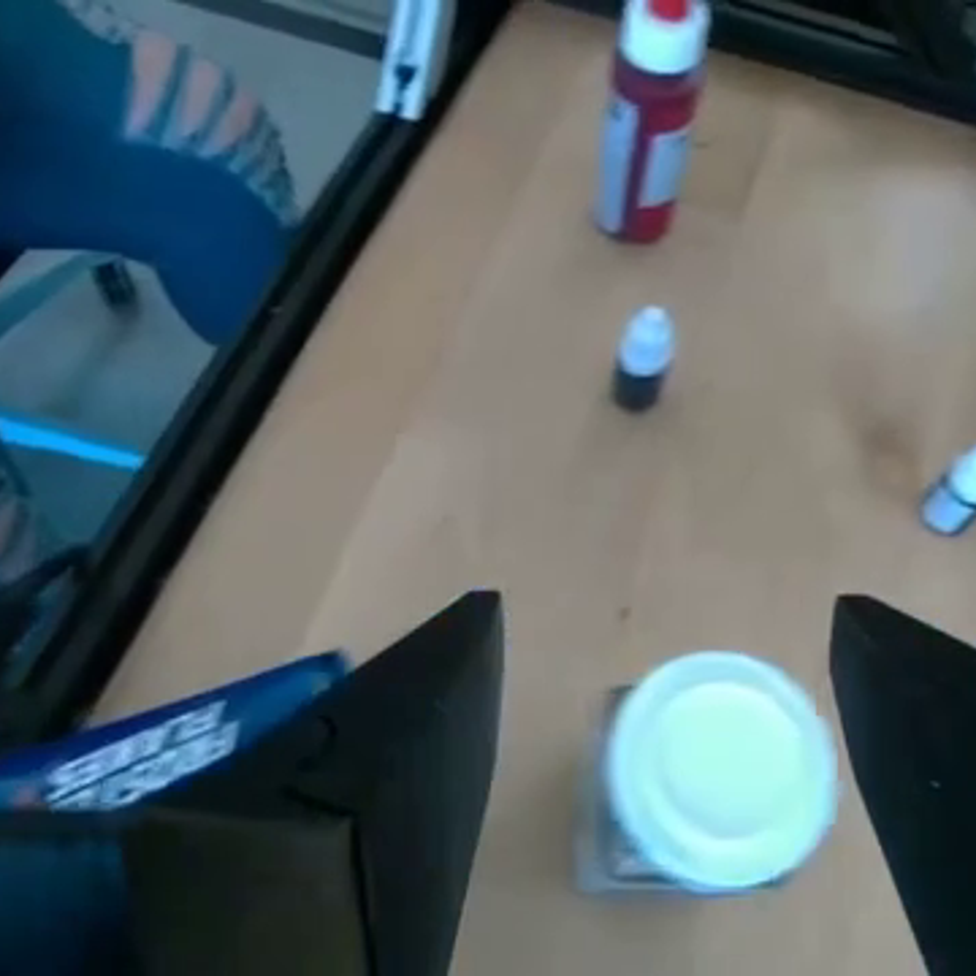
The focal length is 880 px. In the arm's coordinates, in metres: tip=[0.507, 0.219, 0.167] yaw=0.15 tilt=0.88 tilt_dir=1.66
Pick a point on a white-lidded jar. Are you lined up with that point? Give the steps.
White-lidded jar: at (722, 768)
Where the gripper would land if lowered vertically: (623, 758)
Error right in the image ≈ 0.019 m
Error up in the image ≈ -0.002 m
Image right, in the arm's axes = (cos(yaw), sin(yaw)) = (cos(0.15), sin(0.15)) = (0.989, 0.149)
Image up, in the arm's axes = (-sin(yaw), cos(yaw)) = (-0.149, 0.989)
Move = error right * image right + error up * image up = 0.019 * (0.989, 0.149) + (-0.002) * (-0.149, 0.989) = (0.019, 0.001) m
Target = tip + move = (0.507, 0.219) + (0.019, 0.001) = (0.526, 0.220) m
Length of the move = sqrt(0.019^2 + 0.001^2) = 0.019 m
Lined up (within 0.02 m)? 0.019 < 0.02, so yes
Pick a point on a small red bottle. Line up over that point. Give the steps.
Small red bottle: at (662, 42)
Where the gripper would land if lowered vertically: (623, 758)
Error right in the image ≈ 0.018 m
Error up in the image ≈ 0.237 m
Image right, in the arm's axes = (cos(yaw), sin(yaw)) = (cos(0.15), sin(0.15)) = (0.989, 0.149)
Image up, in the arm's axes = (-sin(yaw), cos(yaw)) = (-0.149, 0.989)
Move = error right * image right + error up * image up = 0.018 * (0.989, 0.149) + 0.237 * (-0.149, 0.989) = (-0.018, 0.237) m
Target = tip + move = (0.507, 0.219) + (-0.018, 0.237) = (0.489, 0.456) m
Length of the move = sqrt((-0.018)^2 + 0.237^2) = 0.238 m
Lined up to begin with (within 0.02 m)? 0.238 >= 0.02, so no
